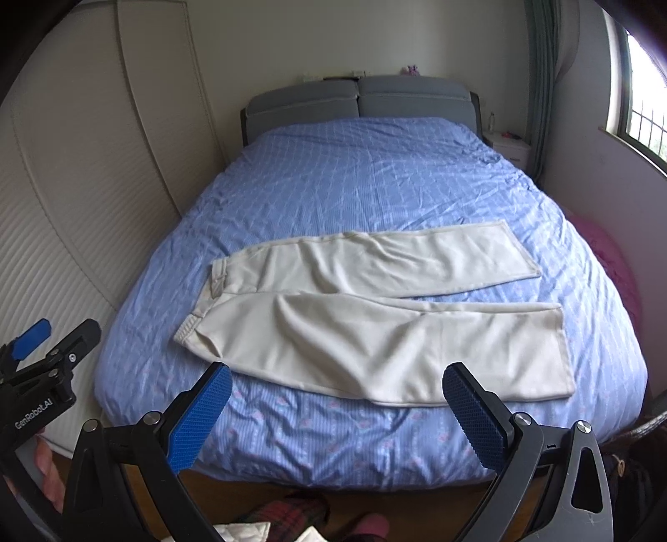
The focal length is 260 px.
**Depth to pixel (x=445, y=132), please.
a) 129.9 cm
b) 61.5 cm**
a

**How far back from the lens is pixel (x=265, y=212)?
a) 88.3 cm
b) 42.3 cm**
a

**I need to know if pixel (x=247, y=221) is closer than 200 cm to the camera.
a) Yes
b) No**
a

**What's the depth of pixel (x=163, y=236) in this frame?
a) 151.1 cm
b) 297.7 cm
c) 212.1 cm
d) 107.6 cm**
a

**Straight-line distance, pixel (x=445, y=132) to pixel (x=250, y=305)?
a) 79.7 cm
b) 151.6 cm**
b

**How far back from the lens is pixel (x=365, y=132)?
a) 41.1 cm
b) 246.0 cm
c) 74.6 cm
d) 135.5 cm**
d

